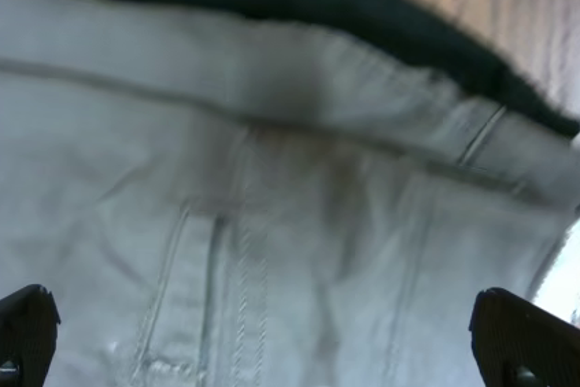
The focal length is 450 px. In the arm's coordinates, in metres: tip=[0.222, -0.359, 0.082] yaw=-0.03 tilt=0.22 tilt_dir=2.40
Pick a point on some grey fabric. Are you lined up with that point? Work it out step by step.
Grey fabric: pixel (262, 199)
Spot straight below the gripper: (293, 200)
Gap right in the image: about -0.010 m
Gap up in the image: about 0.000 m
Image right, in the arm's axes = (cos(yaw), sin(yaw)) = (cos(-0.03), sin(-0.03)) = (1.000, -0.030)
Image up, in the arm's axes = (-sin(yaw), cos(yaw)) = (0.030, 1.000)
Move = gap right * image right + gap up * image up = -0.010 * (1.000, -0.030) + 0.000 * (0.030, 1.000) = (-0.010, 0.000) m
Target = tip + move = (0.222, -0.359) + (-0.010, 0.000) = (0.212, -0.359) m
Length of the move = sqrt((-0.010)^2 + 0.000^2) = 0.010 m
Lined up (within 0.02 m)? 0.010 < 0.02, so yes
